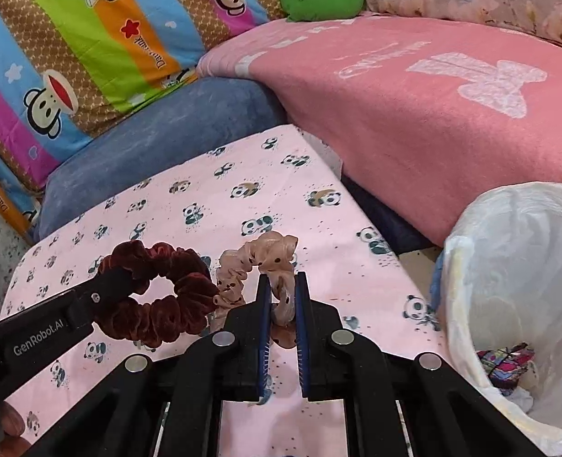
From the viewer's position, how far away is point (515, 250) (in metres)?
0.26

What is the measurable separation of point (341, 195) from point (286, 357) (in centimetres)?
17.6

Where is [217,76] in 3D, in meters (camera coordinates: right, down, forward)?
(-0.218, -0.515, 0.848)

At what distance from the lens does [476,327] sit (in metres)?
0.32

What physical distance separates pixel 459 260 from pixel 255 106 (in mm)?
647

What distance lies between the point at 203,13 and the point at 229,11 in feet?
0.36

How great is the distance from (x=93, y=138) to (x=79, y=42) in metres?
0.34

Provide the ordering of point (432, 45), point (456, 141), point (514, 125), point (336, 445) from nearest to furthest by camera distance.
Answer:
point (336, 445) → point (514, 125) → point (456, 141) → point (432, 45)

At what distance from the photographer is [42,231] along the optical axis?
0.52m

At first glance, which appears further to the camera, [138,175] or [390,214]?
[138,175]

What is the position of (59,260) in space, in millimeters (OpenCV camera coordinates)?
(-380, 60, 376)

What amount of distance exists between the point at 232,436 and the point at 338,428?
74mm

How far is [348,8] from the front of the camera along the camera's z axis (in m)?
0.87

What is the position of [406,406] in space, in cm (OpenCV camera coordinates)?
(3.5, 5.1, 6.3)

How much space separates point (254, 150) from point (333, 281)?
25.5 centimetres

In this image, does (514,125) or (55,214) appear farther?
(55,214)

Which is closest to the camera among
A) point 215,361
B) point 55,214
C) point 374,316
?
point 215,361

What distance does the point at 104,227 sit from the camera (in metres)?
0.39

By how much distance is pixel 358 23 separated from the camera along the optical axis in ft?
2.36

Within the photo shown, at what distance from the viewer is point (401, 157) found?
411 mm

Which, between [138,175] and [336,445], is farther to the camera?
[138,175]

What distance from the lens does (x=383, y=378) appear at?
62 mm

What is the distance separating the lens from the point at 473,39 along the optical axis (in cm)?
46.2
